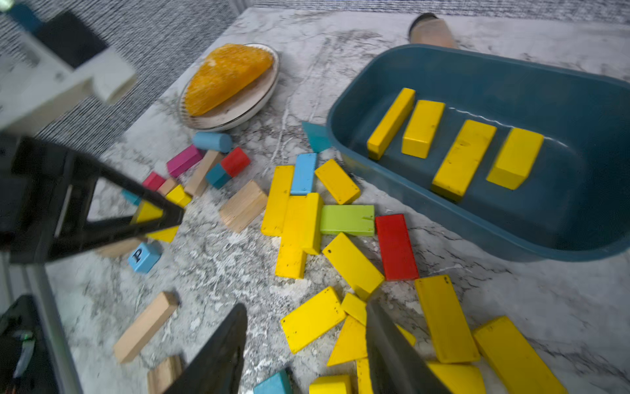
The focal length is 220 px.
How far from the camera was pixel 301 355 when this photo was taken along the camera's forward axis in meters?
0.216

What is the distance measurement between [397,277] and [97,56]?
281 millimetres

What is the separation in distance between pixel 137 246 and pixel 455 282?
41.8 centimetres

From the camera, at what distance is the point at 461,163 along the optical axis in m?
0.234

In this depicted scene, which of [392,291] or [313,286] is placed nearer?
[392,291]

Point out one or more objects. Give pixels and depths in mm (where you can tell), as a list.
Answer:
- tub [580,102]
- yellow building blocks [291,234]: 259 mm
- table [217,272]: 284 mm

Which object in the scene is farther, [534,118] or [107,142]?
[107,142]

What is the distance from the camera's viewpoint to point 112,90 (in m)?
0.148

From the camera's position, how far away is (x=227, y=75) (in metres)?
0.365

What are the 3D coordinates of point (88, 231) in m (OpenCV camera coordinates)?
(-0.141, 0.024, 0.143)

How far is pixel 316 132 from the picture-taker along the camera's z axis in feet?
0.971

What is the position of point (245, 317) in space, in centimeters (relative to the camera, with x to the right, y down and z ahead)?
(-2.5, 4.7, 8.9)

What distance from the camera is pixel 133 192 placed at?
15.9 centimetres

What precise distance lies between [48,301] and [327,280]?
0.445 metres

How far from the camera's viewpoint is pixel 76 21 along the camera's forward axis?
139 millimetres

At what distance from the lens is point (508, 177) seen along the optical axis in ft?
0.705

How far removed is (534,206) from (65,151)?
36.9 cm

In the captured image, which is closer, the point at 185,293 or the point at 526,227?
the point at 526,227
